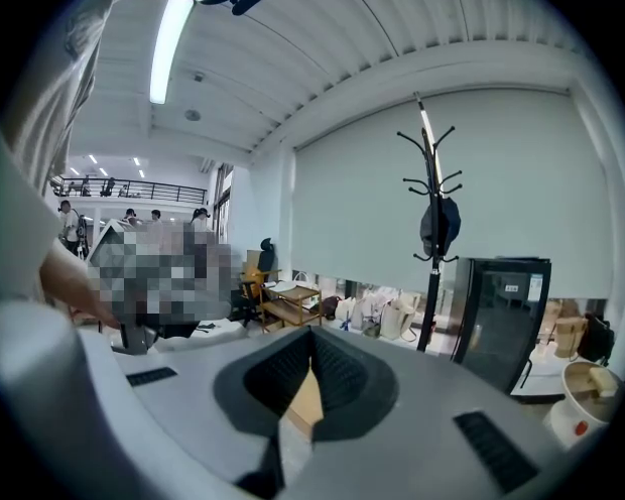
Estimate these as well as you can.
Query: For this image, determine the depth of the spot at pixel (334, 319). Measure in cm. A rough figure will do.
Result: About 140 centimetres.
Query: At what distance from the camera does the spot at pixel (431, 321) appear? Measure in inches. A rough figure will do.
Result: About 24 inches.
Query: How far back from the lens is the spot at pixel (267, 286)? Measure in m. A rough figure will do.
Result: About 1.50 metres.
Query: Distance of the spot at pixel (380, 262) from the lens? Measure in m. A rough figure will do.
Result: About 1.29 metres.
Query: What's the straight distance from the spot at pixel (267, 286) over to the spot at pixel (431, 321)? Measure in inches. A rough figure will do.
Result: About 55 inches.
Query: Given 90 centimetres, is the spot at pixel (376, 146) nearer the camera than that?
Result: No.
